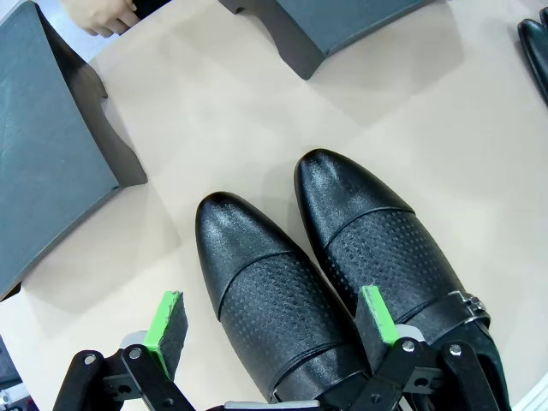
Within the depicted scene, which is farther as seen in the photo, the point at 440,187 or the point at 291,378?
the point at 440,187

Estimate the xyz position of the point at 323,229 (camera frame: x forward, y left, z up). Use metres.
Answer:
(0.201, -0.036, -0.011)

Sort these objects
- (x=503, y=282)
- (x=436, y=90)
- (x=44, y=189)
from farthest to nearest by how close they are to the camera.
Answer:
(x=436, y=90)
(x=503, y=282)
(x=44, y=189)

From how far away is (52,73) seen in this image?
19.1cm

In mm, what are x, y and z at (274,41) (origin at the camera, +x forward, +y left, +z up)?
(270, -7, 165)

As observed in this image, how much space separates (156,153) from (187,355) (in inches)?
7.18

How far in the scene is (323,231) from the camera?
20.1cm

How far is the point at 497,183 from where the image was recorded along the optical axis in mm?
252

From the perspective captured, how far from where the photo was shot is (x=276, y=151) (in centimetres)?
26.6

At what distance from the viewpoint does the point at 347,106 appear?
269mm

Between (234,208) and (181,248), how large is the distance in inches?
3.02

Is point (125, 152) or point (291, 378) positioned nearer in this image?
point (291, 378)

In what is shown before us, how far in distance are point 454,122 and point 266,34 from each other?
0.208 metres

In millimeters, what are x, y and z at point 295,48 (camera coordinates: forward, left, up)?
(222, -22, 130)

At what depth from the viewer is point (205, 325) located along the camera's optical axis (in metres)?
0.248

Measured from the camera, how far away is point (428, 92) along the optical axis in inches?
10.57

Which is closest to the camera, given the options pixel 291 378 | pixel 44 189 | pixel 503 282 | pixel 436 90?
pixel 291 378

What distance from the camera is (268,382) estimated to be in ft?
0.557

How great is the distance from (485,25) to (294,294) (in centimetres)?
41.0

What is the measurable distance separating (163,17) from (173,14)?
0.50 inches

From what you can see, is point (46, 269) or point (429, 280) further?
point (46, 269)

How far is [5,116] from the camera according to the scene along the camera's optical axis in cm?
18.6

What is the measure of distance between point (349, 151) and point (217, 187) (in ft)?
0.393
